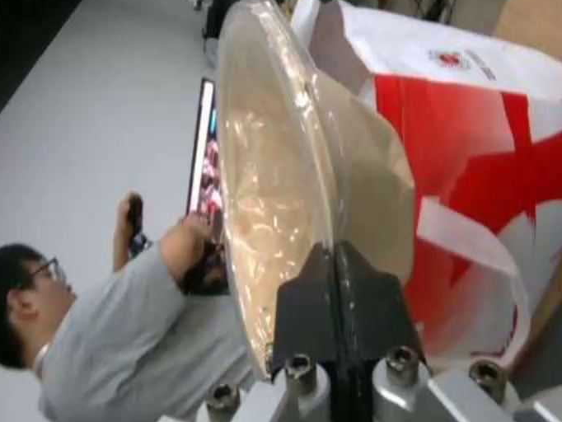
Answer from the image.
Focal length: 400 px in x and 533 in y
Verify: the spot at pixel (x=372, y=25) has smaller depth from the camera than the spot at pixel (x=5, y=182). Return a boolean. True
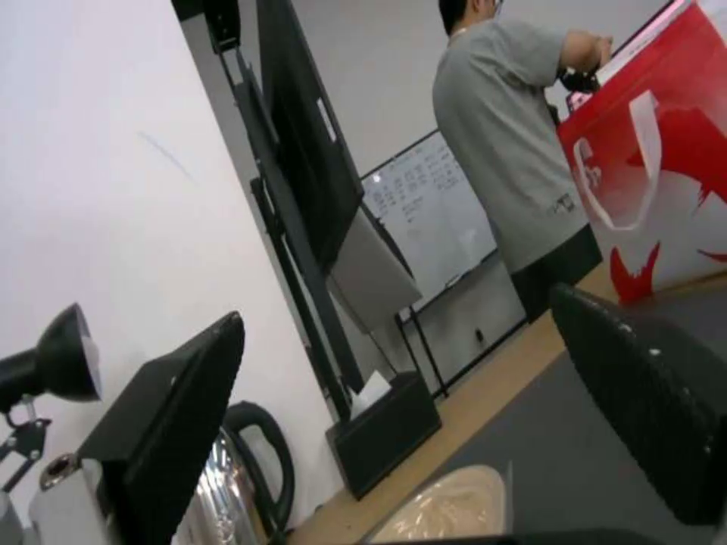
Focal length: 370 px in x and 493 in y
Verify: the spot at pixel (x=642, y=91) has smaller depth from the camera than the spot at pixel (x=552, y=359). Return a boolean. True
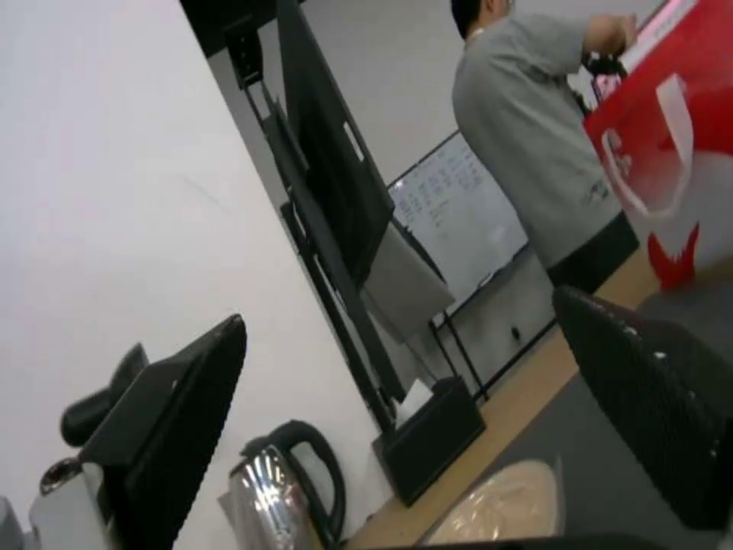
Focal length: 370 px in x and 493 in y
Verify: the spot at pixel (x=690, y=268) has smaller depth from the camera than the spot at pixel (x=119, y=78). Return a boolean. True
